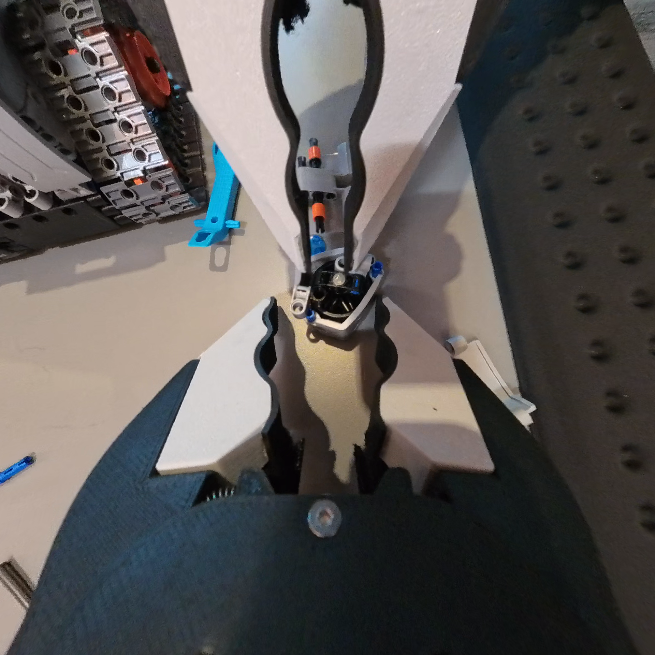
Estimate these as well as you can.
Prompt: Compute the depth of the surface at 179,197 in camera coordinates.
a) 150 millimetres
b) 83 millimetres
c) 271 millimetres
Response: a) 150 millimetres

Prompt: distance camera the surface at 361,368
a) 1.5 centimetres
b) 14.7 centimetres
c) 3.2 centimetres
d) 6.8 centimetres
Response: b) 14.7 centimetres

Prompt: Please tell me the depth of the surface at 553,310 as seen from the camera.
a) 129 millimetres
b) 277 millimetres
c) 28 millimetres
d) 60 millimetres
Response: a) 129 millimetres

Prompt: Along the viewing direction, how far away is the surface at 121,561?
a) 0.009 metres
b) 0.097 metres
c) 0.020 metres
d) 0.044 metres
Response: d) 0.044 metres

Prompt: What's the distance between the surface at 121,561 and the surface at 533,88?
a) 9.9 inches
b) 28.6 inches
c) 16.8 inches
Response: a) 9.9 inches

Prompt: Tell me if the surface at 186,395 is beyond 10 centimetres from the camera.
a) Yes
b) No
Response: b) No

